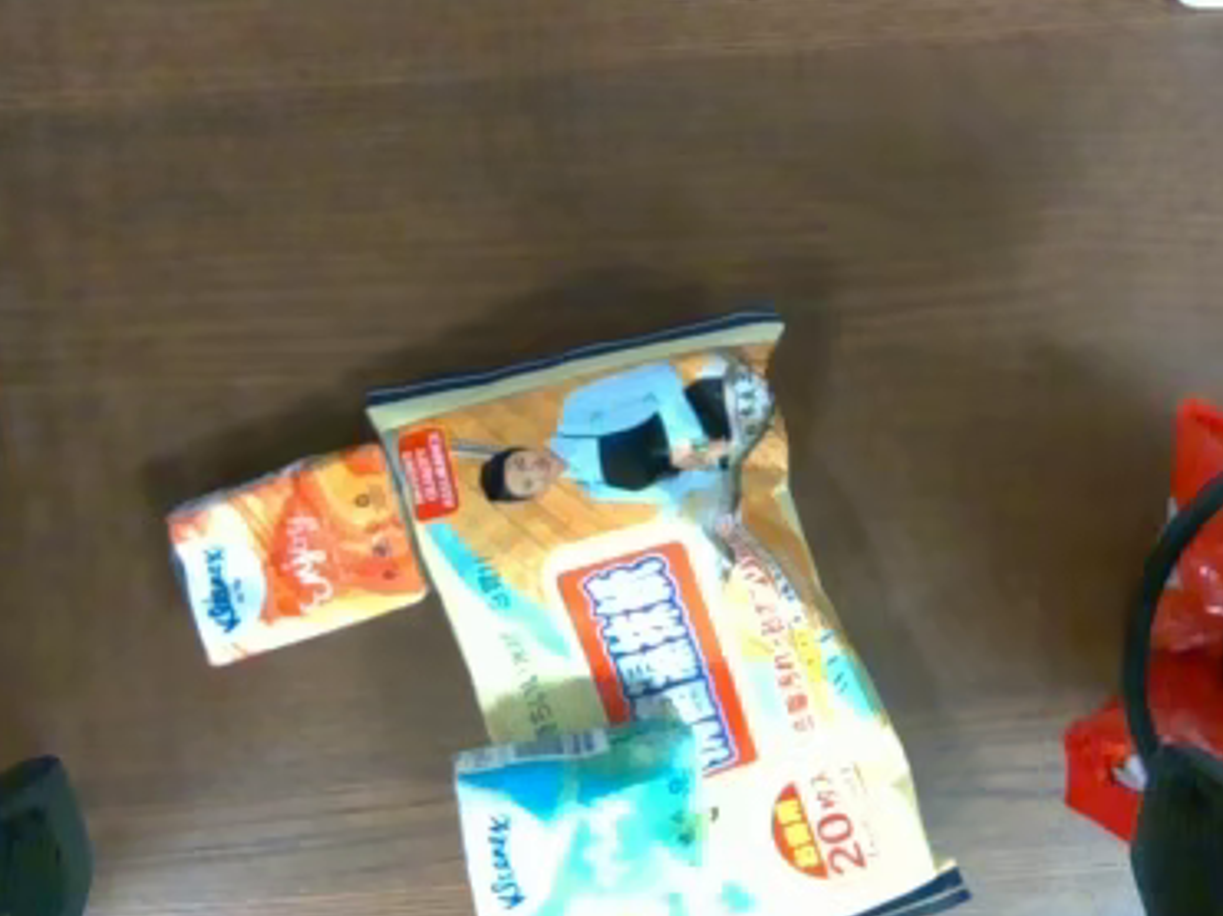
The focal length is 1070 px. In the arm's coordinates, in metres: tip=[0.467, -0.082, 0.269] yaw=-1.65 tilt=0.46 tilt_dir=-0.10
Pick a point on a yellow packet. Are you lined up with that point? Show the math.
Yellow packet: at (591, 462)
Where the gripper would land: (605, 550)
Error right in the image ~ -0.004 m
Error up in the image ~ 0.027 m
Image right, in the arm's axes = (cos(yaw), sin(yaw)) = (cos(-1.65), sin(-1.65)) = (-0.079, -0.997)
Image up, in the arm's axes = (-sin(yaw), cos(yaw)) = (0.997, -0.079)
Move = error right * image right + error up * image up = -0.004 * (-0.079, -0.997) + 0.027 * (0.997, -0.079) = (0.027, 0.002) m
Goal = tip + move = (0.467, -0.082) + (0.027, 0.002) = (0.494, -0.080) m
Distance to move = sqrt(0.027**2 + 0.002**2) = 0.027 m
Lined up (within 0.02 m)? 0.027 >= 0.02, so no
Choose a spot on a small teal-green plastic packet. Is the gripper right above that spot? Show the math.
Small teal-green plastic packet: at (585, 828)
Where the gripper would land: (605, 550)
Error right in the image ~ -0.005 m
Error up in the image ~ -0.081 m
Image right, in the arm's axes = (cos(yaw), sin(yaw)) = (cos(-1.65), sin(-1.65)) = (-0.079, -0.997)
Image up, in the arm's axes = (-sin(yaw), cos(yaw)) = (0.997, -0.079)
Move = error right * image right + error up * image up = -0.005 * (-0.079, -0.997) + (-0.081) * (0.997, -0.079) = (-0.080, 0.011) m
Goal = tip + move = (0.467, -0.082) + (-0.080, 0.011) = (0.387, -0.071) m
Distance to move = sqrt((-0.080)**2 + 0.011**2) = 0.081 m
Lined up (within 0.02 m)? 0.081 >= 0.02, so no
